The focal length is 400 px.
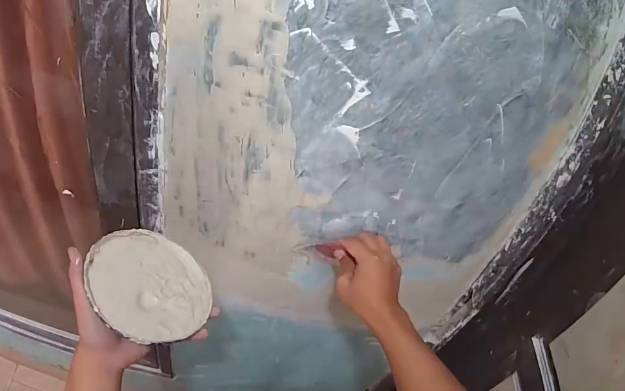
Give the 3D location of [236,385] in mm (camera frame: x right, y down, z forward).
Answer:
(-202, 573, 1075)

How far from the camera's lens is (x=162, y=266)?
44.6cm

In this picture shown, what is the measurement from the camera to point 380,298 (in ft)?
1.67

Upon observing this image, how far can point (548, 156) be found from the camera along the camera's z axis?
527 millimetres

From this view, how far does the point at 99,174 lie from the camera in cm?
53.5

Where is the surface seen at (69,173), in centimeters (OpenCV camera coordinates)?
(-61.6, -4.5, 88.0)

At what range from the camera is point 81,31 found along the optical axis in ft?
1.27

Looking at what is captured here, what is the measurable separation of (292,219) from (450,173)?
24.1cm

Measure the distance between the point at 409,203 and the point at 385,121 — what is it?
15.0 centimetres

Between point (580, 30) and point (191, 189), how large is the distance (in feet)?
1.89

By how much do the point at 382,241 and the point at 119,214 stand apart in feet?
1.36

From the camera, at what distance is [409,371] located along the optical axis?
455mm

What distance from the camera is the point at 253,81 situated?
0.43 m

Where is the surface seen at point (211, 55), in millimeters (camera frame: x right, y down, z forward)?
(-110, -155, 411)

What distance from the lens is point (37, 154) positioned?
81.7 cm

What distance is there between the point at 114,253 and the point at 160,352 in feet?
2.15

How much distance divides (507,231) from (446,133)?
0.26 m

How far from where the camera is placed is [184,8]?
14.61 inches
